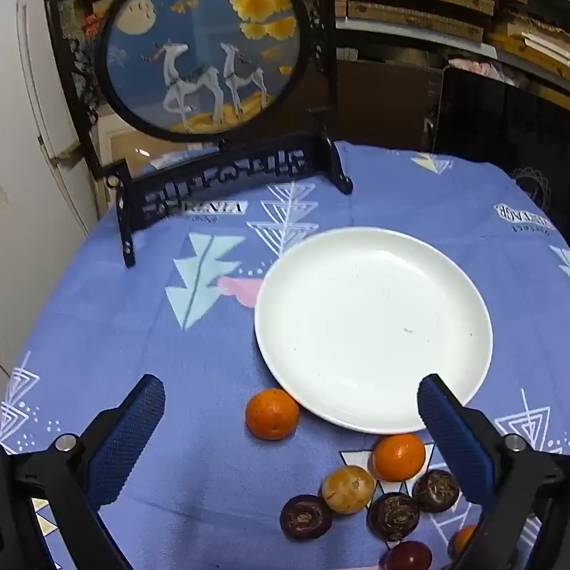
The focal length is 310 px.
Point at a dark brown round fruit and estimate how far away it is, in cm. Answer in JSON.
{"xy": [307, 518], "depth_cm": 19.4}
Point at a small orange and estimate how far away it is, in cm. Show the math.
Position in the image: (273, 413)
Endpoints: (245, 414), (299, 414)
Apparent span = 299 − 245 = 54 px
Real span ≈ 4.4 cm
Depth = focal length × real span ÷ apparent span = 310 × 4.4 ÷ 54 = 25.3 cm
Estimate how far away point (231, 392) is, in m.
0.29
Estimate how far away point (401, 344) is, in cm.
30.8
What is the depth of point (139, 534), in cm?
18.8
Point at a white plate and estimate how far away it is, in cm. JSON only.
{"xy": [359, 311], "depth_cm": 33.7}
